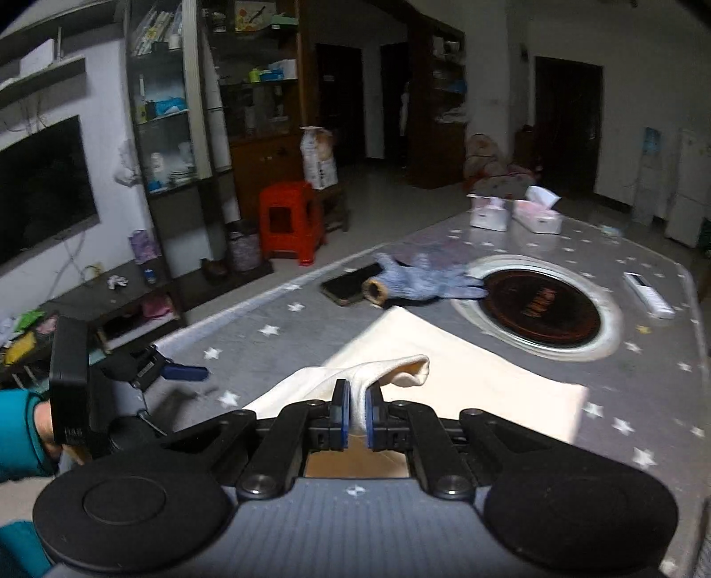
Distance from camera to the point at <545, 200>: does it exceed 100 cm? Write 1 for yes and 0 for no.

0

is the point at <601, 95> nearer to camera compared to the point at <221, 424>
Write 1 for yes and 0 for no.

0

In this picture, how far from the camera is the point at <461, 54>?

313 cm

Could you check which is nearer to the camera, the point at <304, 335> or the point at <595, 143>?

the point at <304, 335>

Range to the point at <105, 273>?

154 cm

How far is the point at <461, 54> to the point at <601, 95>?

204 cm

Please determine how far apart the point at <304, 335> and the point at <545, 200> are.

71 cm

